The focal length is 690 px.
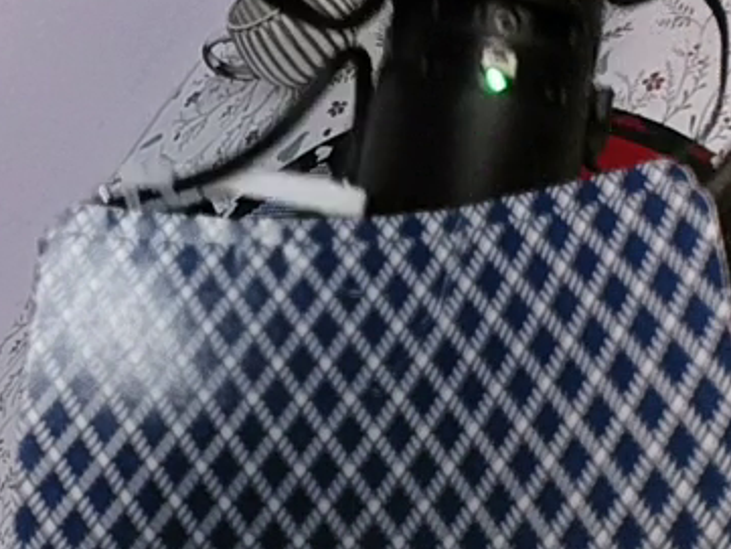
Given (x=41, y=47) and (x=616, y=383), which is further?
(x=41, y=47)

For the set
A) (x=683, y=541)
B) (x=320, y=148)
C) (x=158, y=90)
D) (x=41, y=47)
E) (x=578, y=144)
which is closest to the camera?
(x=683, y=541)

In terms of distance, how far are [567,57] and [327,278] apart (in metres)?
0.110

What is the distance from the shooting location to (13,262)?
578mm

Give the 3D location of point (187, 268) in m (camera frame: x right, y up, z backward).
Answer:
(-0.016, 0.000, -0.062)

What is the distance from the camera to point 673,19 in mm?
389

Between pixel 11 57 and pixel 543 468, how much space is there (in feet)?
2.001

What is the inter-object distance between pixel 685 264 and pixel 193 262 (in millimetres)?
43

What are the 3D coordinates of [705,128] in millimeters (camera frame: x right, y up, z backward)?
(187, 76, -341)

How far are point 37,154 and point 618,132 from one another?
487mm

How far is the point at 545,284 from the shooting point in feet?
0.186

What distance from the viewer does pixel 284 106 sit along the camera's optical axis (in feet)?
1.773

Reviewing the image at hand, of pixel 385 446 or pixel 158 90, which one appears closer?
pixel 385 446

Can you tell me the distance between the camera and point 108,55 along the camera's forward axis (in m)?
0.599

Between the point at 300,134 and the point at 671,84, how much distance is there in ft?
0.891

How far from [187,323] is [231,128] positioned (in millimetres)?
531

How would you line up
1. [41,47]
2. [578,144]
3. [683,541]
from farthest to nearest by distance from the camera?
1. [41,47]
2. [578,144]
3. [683,541]

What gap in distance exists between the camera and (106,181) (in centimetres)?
63.0

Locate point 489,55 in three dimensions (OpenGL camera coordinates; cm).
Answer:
(2.7, 4.7, -14.3)

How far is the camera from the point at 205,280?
0.201 feet

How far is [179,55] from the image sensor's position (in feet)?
2.151

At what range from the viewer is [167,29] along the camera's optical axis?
63.6cm
